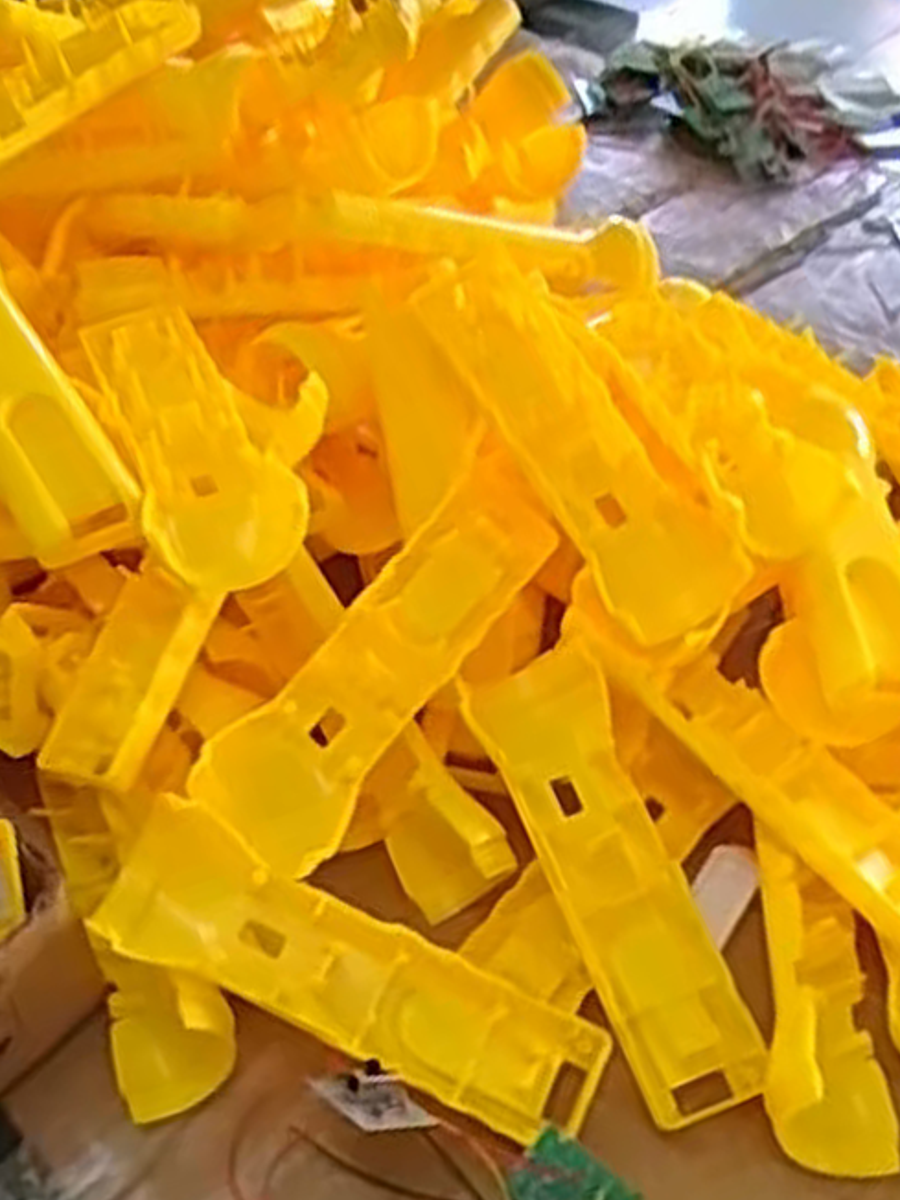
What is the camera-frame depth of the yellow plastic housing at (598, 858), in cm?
47.2
